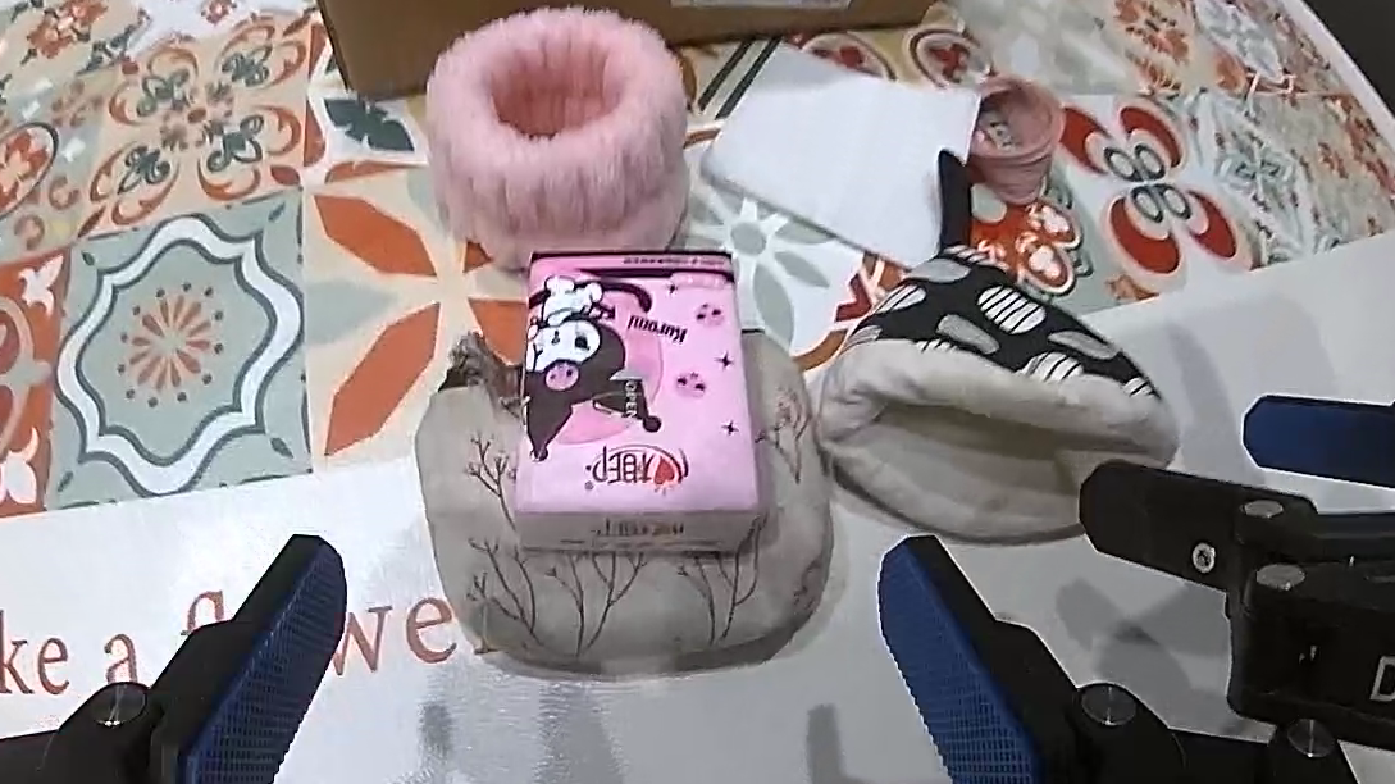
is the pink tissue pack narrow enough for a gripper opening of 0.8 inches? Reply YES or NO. NO
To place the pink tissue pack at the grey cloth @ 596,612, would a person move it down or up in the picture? down
